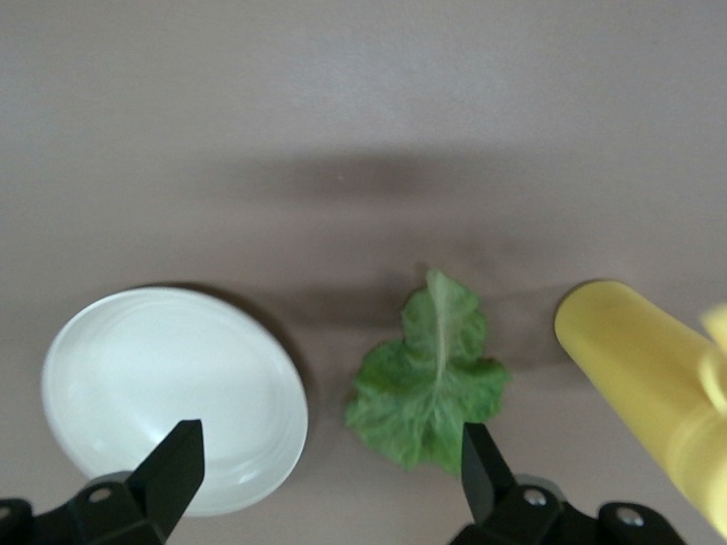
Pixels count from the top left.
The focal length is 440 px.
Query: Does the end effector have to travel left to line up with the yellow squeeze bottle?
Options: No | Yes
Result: No
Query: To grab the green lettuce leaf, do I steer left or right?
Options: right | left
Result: right
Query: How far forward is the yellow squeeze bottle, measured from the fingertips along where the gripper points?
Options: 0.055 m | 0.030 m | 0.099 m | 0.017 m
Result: 0.055 m
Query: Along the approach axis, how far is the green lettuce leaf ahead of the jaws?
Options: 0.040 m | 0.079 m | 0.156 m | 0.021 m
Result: 0.156 m
